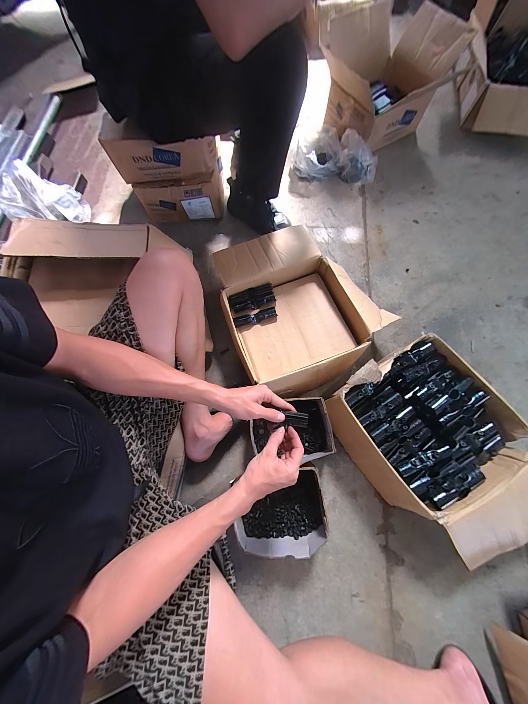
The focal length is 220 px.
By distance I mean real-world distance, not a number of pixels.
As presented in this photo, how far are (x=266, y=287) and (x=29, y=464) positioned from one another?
58.1 cm

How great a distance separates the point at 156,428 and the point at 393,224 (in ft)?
3.367

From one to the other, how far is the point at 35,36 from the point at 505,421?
2802mm

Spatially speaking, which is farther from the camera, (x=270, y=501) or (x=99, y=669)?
(x=270, y=501)

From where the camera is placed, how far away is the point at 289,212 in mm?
861

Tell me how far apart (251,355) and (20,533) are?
18.69 inches

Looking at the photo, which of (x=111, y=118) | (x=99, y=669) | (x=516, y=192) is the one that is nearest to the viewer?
(x=99, y=669)

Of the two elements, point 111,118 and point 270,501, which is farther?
point 111,118

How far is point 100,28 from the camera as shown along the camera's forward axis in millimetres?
423

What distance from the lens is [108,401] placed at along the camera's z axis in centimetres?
39.4

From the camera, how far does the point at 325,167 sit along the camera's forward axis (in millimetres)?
874

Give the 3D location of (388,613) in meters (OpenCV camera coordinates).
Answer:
(0.283, 0.593, 0.507)

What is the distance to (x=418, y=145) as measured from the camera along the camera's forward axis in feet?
3.185

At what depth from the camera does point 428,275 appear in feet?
2.519

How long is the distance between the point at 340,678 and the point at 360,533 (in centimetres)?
23.4

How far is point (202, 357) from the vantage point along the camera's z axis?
1.646ft

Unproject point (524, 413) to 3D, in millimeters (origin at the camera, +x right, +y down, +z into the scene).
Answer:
(733, 172, 628)

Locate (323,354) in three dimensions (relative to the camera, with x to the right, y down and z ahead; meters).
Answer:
(0.165, 0.008, 0.614)

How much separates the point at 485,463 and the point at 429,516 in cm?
20.6

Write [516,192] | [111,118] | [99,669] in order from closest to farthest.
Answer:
[99,669], [111,118], [516,192]

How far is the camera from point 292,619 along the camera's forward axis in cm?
51.1

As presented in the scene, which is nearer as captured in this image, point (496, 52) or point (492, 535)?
point (492, 535)

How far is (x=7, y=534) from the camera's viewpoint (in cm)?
22.6
